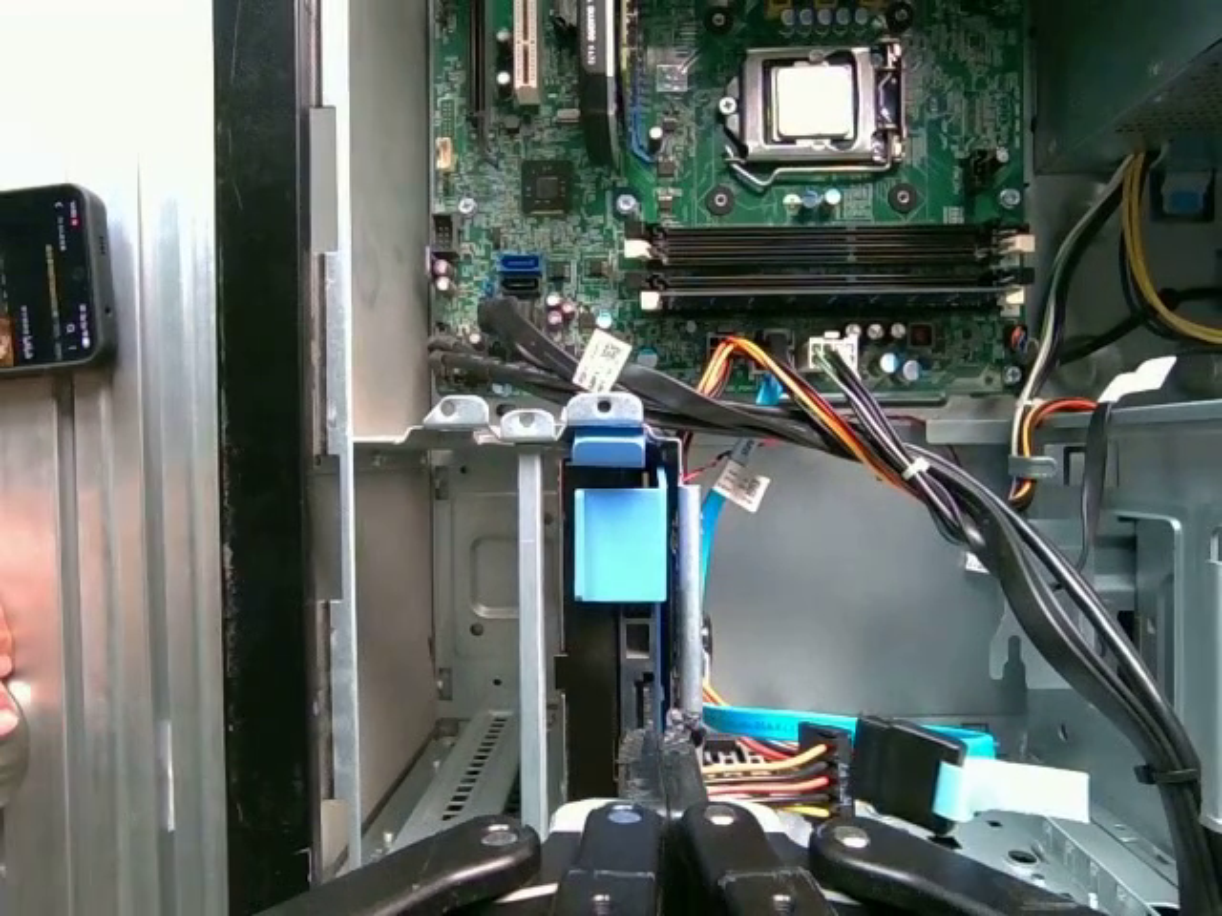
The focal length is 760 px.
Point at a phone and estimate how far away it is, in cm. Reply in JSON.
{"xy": [52, 277], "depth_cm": 32.2}
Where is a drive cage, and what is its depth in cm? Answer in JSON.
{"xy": [476, 573], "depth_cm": 32.9}
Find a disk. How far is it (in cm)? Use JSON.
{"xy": [619, 546], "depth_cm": 17.4}
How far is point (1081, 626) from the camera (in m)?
0.23
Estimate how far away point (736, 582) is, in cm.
33.1
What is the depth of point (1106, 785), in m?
0.26
